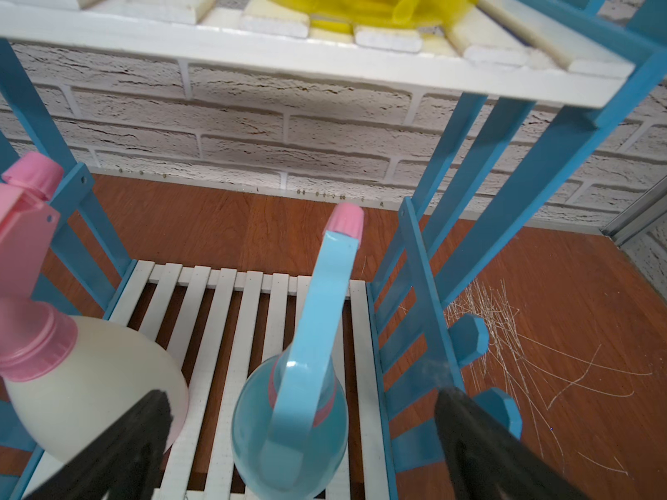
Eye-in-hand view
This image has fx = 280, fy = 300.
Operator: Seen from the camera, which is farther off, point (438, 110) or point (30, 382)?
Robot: Point (438, 110) is further.
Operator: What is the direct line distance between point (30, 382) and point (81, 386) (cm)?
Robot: They're about 2.3 centimetres apart.
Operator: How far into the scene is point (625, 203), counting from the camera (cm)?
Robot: Roughly 51.9 centimetres.
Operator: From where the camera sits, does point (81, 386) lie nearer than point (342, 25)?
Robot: no
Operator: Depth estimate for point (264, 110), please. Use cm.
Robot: Depth: 38.3 centimetres.
